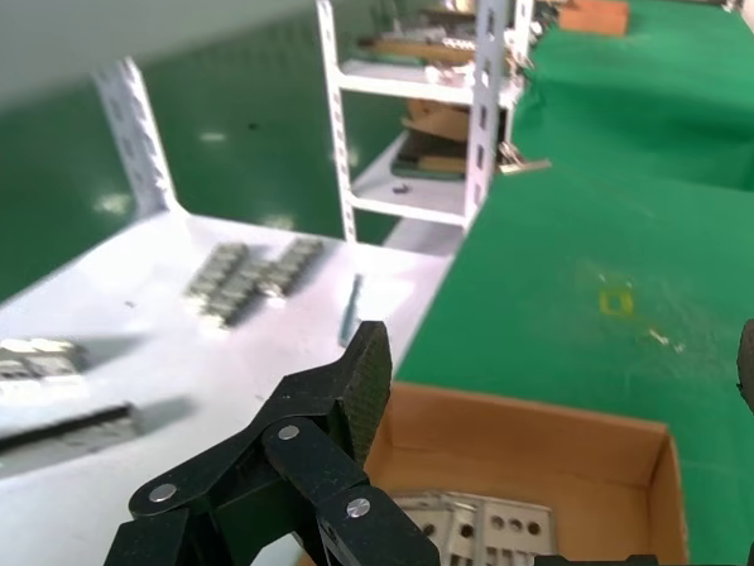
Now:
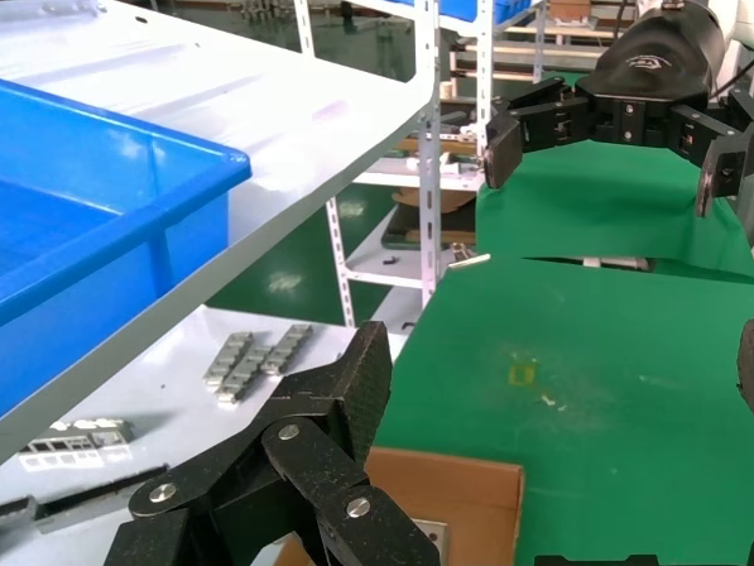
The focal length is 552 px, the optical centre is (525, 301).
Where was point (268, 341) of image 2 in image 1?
[266, 255]
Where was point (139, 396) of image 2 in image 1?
[95, 314]
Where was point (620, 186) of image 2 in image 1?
[682, 104]
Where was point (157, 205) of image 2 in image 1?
out of view
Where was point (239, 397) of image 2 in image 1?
[230, 322]
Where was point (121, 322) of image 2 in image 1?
out of view
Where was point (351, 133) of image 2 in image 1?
out of view
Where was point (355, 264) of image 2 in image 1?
[360, 191]
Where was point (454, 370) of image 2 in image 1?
[525, 293]
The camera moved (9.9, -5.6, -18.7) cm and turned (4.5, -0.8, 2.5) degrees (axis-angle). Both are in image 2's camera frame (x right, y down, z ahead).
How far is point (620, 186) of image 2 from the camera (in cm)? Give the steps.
Match in image 1: (682, 104)
Lens distortion: small
Corrected for the turn = (682, 104) rotated by (-4.5, 0.8, -2.5) degrees = (679, 144)
Shift in x = 679 - 620 = 59 px
Pixels from centre = 679 - 525 = 154 px
Depth = (focal length × move right - pixels from centre × move ahead) / shift = (552 × 9.9 - 154 × (-18.7)) / 59 = (5464.8 - (-2879.8)) / 59 = 8344.6 / 59 = 141.4 cm
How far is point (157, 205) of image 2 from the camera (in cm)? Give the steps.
Match in image 1: out of view, so can't triangulate
Depth ≈ 29.8 cm
